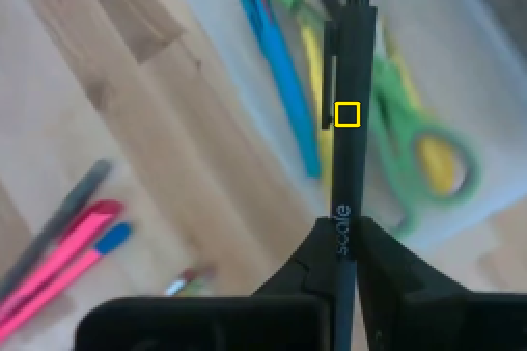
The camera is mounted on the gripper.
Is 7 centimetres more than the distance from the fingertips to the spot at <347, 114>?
yep
